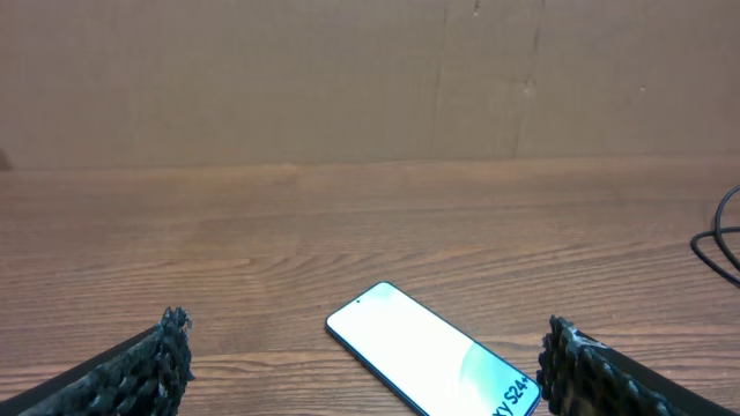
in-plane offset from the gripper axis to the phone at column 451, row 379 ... right: 5.8 centimeters and down: 15.4 centimeters
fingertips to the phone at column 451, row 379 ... 20.0 centimeters
